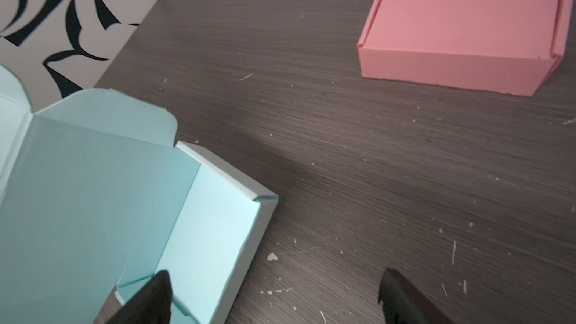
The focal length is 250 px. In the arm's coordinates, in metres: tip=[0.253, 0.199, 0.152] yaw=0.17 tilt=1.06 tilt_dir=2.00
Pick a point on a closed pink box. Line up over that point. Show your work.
Closed pink box: pixel (467, 24)
Spot straight below the gripper: (352, 291)
Error right in the picture ≈ 0.135 m
Error up in the picture ≈ 0.189 m
Picture right, in the arm's axes = (cos(yaw), sin(yaw)) = (cos(0.17), sin(0.17)) = (0.986, 0.169)
Picture up, in the arm's axes = (-sin(yaw), cos(yaw)) = (-0.169, 0.986)
Move = error right × picture right + error up × picture up = 0.135 × (0.986, 0.169) + 0.189 × (-0.169, 0.986) = (0.101, 0.209) m
Target = tip + move = (0.253, 0.199) + (0.101, 0.209) = (0.354, 0.408) m
Distance to move = √(0.101² + 0.209²) = 0.232 m
Lined up already (within 0.02 m)? 0.232 ≥ 0.02, so no
